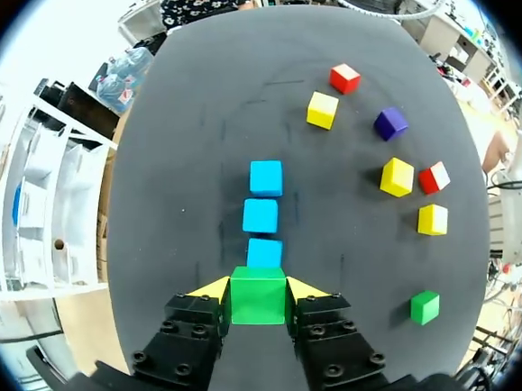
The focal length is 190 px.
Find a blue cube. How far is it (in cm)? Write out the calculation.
Pixel: (265, 181)
Edge pixels: (250, 178), (281, 178)
Size in the image = 281 − 250 = 31 px
Actual size ≈ 3.0 cm
Depth = focal length × actual size ÷ size in the image = 190 × 3.0 ÷ 31 = 18.4 cm
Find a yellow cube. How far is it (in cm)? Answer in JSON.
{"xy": [396, 178], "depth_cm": 15.7}
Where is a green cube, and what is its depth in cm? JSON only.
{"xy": [258, 288], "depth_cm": 9.8}
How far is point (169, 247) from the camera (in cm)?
21.8
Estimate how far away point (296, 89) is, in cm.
22.5
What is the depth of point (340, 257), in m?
0.184
